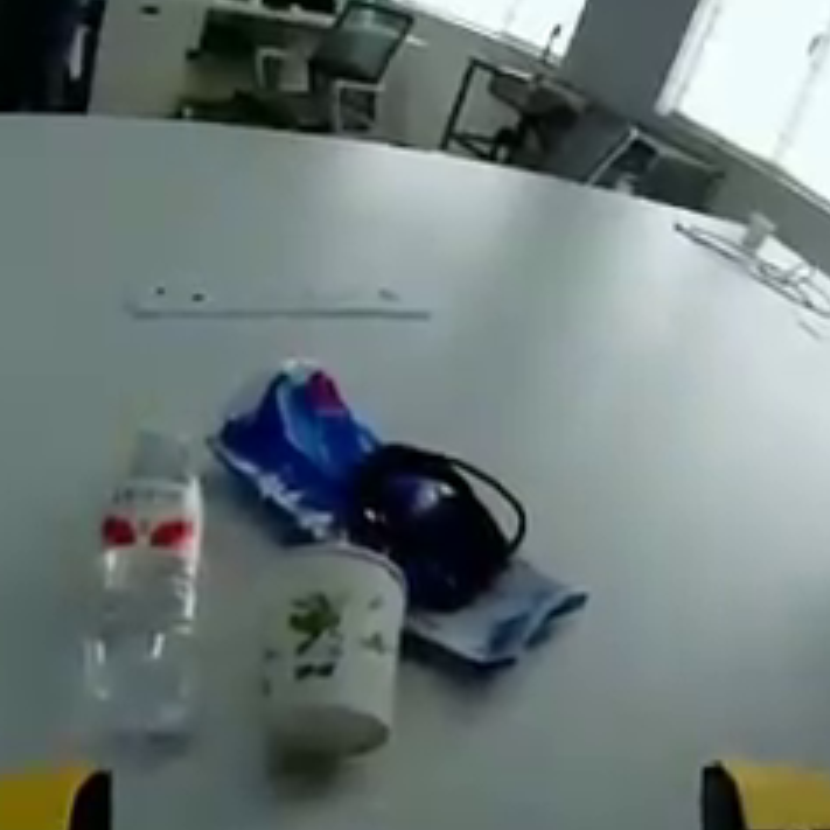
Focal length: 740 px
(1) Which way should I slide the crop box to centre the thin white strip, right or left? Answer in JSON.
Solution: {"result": "left"}
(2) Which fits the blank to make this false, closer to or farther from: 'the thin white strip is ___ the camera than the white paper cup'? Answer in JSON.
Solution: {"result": "closer to"}
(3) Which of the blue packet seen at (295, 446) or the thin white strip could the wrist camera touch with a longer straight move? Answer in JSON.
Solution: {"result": "the thin white strip"}
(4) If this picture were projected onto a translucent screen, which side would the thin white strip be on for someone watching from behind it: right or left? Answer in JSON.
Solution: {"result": "right"}
